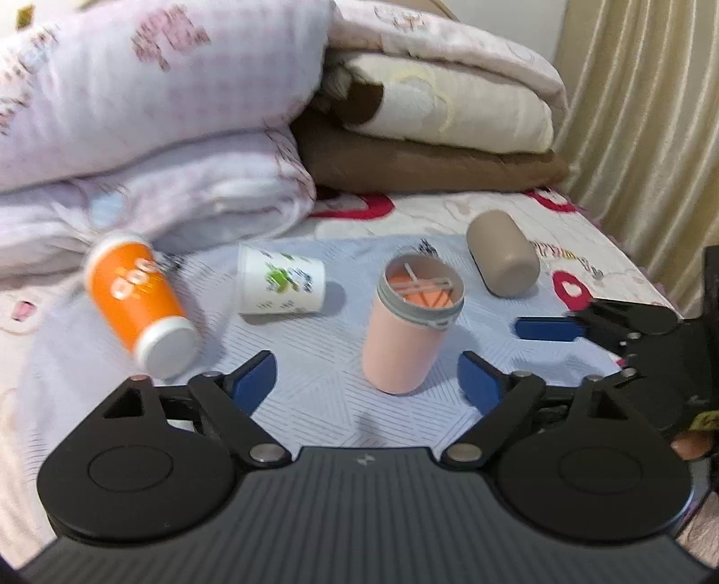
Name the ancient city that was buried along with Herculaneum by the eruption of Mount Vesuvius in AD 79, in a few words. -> The Roman city of Pompeii
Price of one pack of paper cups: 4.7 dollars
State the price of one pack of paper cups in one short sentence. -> One pack of paper cups costs 4.7 dollars.
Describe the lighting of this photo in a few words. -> Bright, soft indoor light
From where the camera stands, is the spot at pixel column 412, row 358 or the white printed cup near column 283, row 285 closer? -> spot at pixel column 412, row 358
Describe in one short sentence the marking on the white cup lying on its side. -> The white cup has a green printed design on it.
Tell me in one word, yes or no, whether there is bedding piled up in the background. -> Yes
